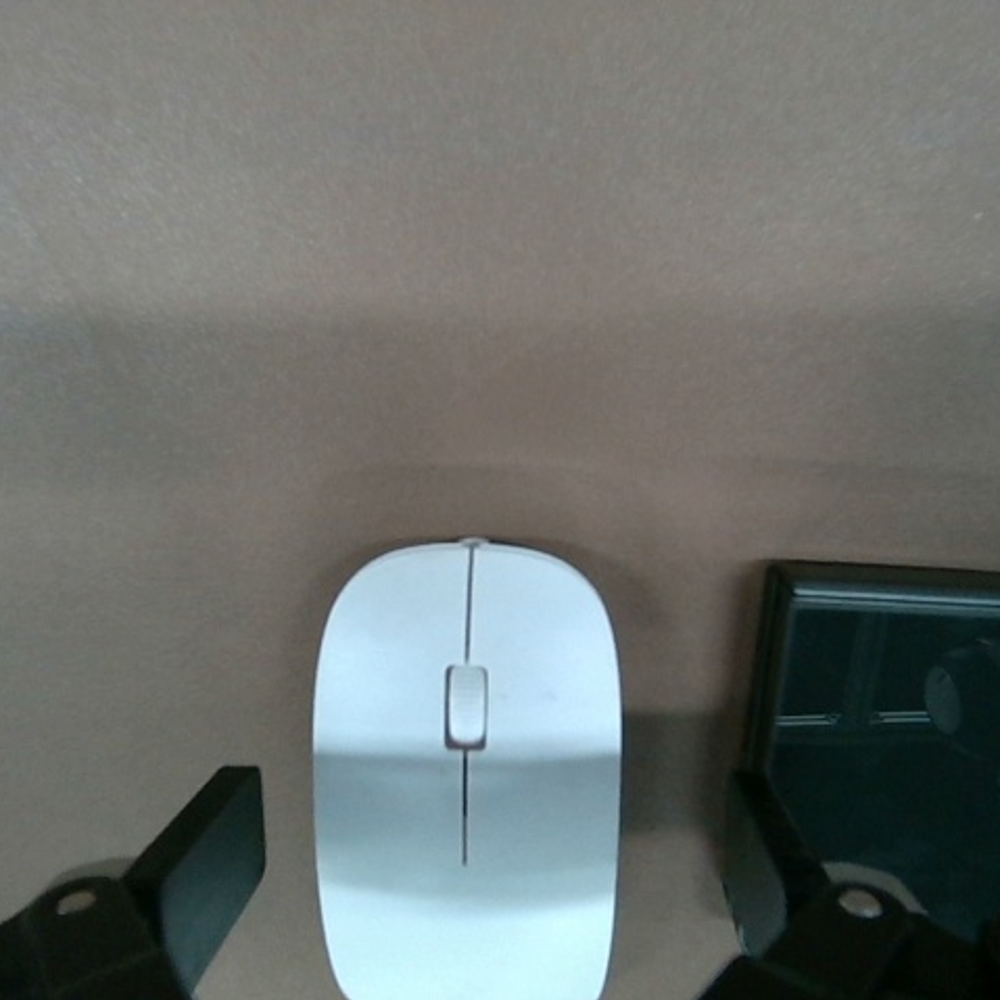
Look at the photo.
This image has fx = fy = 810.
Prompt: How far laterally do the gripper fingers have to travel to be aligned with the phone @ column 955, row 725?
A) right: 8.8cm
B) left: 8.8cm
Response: A

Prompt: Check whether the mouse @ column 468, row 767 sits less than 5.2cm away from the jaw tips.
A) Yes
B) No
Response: A

